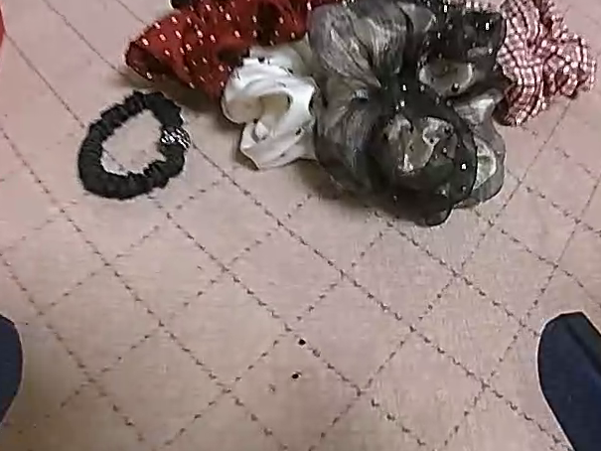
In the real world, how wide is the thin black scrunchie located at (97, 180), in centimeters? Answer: I'd say 5.1 cm.
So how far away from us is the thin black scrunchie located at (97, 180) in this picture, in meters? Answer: That's 0.253 m.
